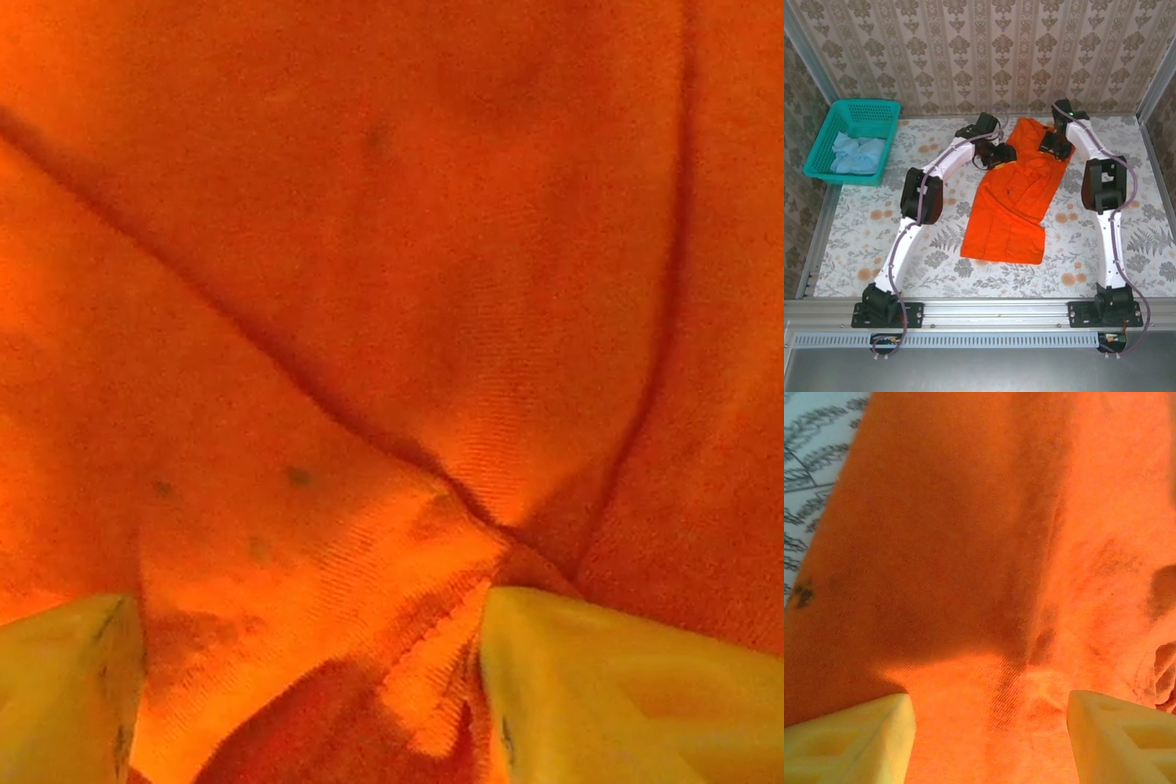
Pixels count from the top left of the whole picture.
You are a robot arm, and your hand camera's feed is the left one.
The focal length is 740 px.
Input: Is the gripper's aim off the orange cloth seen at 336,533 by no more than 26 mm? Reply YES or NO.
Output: YES.
